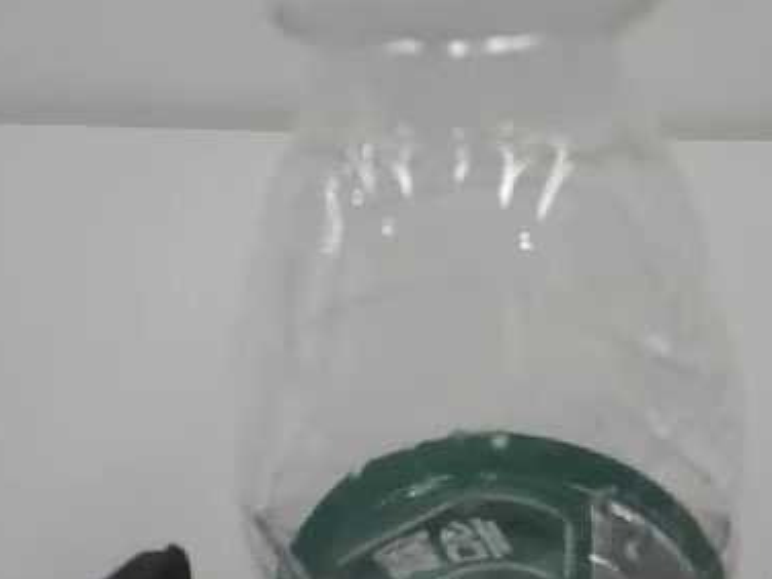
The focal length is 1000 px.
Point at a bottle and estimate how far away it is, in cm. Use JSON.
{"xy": [460, 298], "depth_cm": 33.0}
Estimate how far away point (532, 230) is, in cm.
36.3
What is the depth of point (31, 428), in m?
0.289
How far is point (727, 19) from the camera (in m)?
0.415
